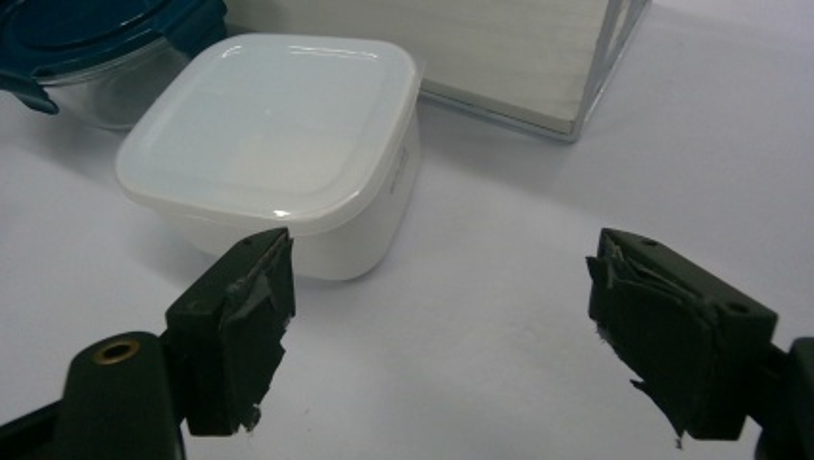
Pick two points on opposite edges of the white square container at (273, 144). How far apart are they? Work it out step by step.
Real size ~ 13.0 cm
Edge pixels: (148, 113), (413, 175)
Size in the image = sqrt((413 - 148)**2 + (175 - 113)**2) = 272 px
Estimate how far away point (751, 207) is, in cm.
20.2
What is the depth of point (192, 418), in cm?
6.8
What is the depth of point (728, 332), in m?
0.062
